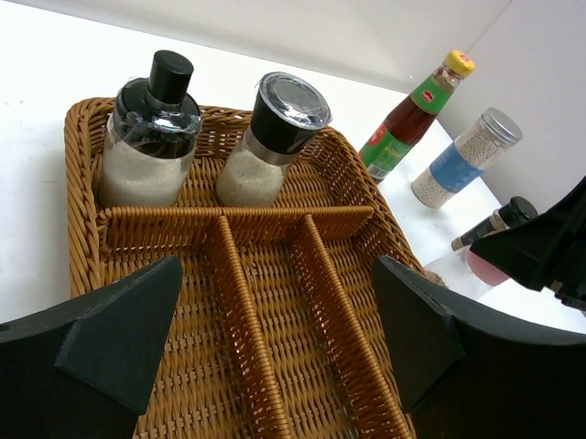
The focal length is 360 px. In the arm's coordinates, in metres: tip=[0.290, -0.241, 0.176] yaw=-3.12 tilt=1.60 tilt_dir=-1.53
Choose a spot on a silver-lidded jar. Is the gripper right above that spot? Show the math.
Silver-lidded jar: pixel (291, 112)
Going straight down, the gripper lands at: (187, 375)
Gap right in the picture: about 0.016 m
Gap up in the picture: about 0.155 m
Picture right, in the arm's axes = (cos(yaw), sin(yaw)) = (cos(-3.12), sin(-3.12)) = (-1.000, -0.022)
Picture up, in the arm's axes = (-sin(yaw), cos(yaw)) = (0.022, -1.000)
Move = gap right * picture right + gap up * picture up = 0.016 * (-1.000, -0.022) + 0.155 * (0.022, -1.000) = (-0.013, -0.155) m
Goal = tip + move = (0.290, -0.241) + (-0.013, -0.155) = (0.277, -0.396) m
Distance to move = sqrt((-0.013)^2 + (-0.155)^2) = 0.156 m
Lined up (within 0.02 m)? 0.156 >= 0.02, so no
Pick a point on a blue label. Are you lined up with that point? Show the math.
Blue label: pixel (452, 173)
Going straight down, the gripper lands at: (187, 375)
Gap right in the picture: about 0.299 m
Gap up in the picture: about 0.296 m
Picture right, in the arm's axes = (cos(yaw), sin(yaw)) = (cos(-3.12), sin(-3.12)) = (-1.000, -0.022)
Picture up, in the arm's axes = (-sin(yaw), cos(yaw)) = (0.022, -1.000)
Move = gap right * picture right + gap up * picture up = 0.299 * (-1.000, -0.022) + 0.296 * (0.022, -1.000) = (-0.292, -0.303) m
Goal = tip + move = (0.290, -0.241) + (-0.292, -0.303) = (-0.002, -0.544) m
Distance to move = sqrt((-0.292)^2 + (-0.303)^2) = 0.421 m
Lined up (within 0.02 m)? 0.421 >= 0.02, so no
